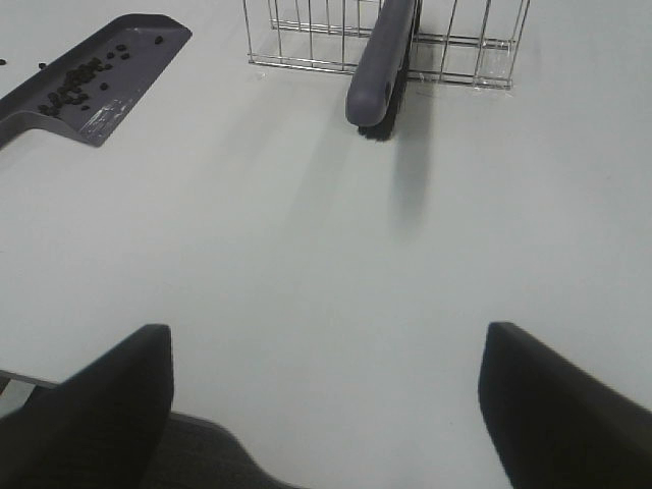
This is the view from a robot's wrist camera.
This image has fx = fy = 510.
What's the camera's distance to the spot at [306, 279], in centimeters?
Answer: 41.4 centimeters
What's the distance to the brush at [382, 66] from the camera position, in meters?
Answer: 0.374 meters
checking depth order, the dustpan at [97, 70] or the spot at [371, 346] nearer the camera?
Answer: the spot at [371, 346]
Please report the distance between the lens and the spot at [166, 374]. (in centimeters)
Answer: 11.5 centimeters
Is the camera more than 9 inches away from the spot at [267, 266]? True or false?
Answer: true
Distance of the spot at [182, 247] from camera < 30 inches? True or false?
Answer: true
